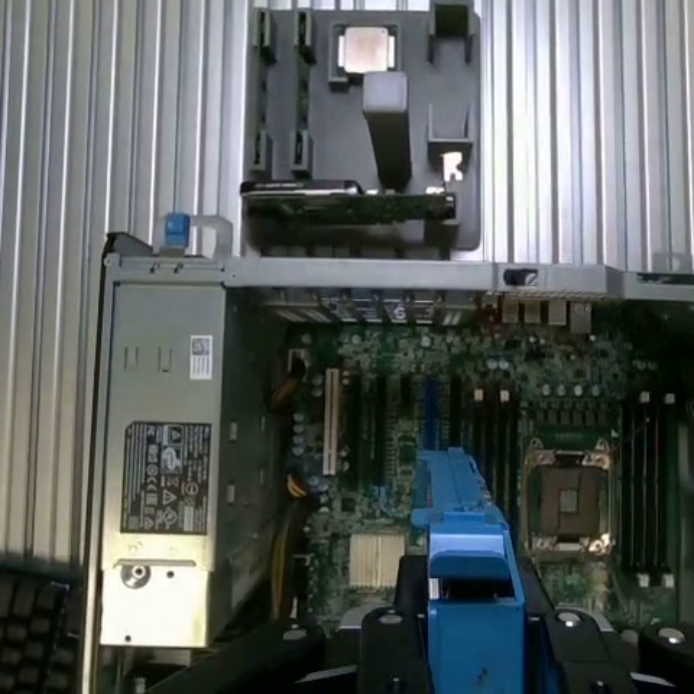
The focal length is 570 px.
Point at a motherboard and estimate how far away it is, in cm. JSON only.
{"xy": [561, 412], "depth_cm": 47.0}
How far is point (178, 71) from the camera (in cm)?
51.0
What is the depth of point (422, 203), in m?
0.435
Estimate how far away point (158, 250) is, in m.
0.343
